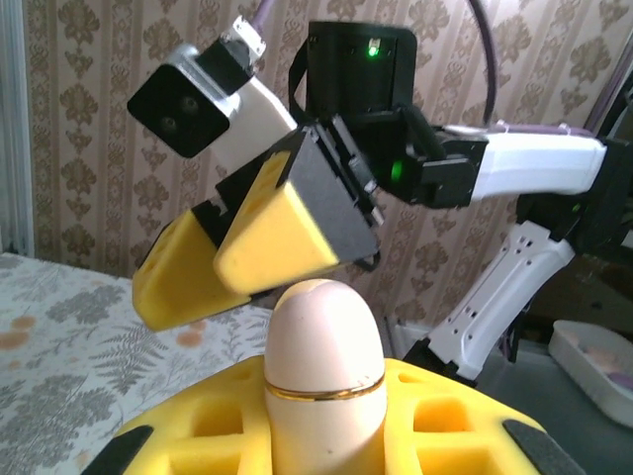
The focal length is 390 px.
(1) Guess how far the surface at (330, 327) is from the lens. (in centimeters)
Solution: Approximately 6.4 centimetres
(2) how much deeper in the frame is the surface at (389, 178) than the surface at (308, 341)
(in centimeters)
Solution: Approximately 22.8 centimetres
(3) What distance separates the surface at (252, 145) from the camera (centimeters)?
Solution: Approximately 21.2 centimetres
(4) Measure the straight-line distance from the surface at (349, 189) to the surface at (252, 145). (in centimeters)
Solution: Approximately 6.6 centimetres
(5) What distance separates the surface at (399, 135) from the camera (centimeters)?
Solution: Approximately 27.5 centimetres
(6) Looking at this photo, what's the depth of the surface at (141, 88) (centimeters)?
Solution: Approximately 17.9 centimetres
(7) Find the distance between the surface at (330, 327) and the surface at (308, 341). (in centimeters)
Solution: Approximately 0.4 centimetres
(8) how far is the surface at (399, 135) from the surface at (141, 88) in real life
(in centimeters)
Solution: Approximately 17.0 centimetres
